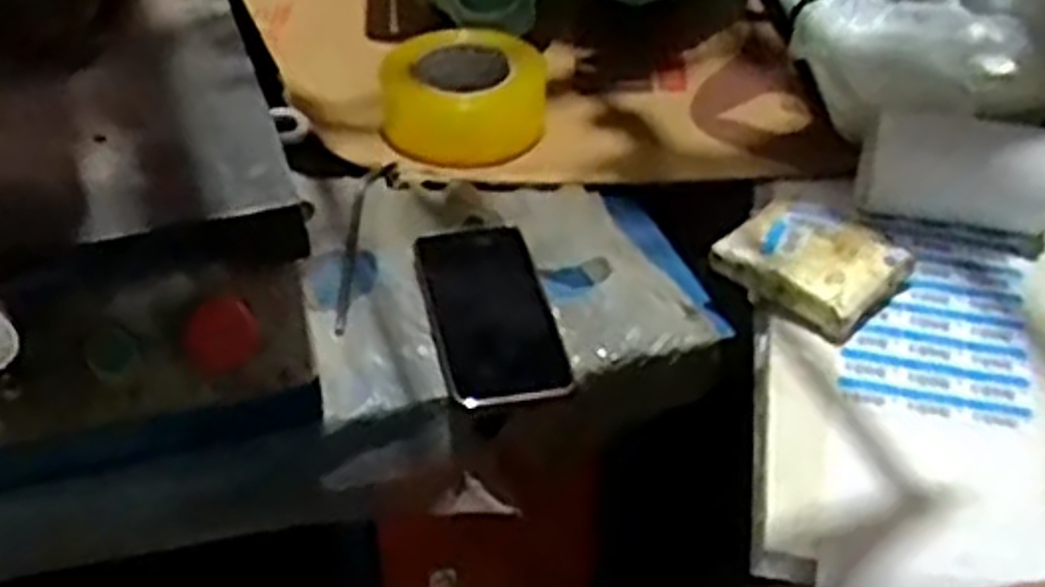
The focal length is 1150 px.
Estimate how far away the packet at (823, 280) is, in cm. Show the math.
Opposite edges: (739, 225), (884, 304)
Real span ≈ 10.7 cm
Span in the image = sqrt((884 - 739)^2 + (304 - 225)^2) = 165 px
Distance = focal length * real span / span in the image = 1150 * 10.7 / 165 = 74.6 cm
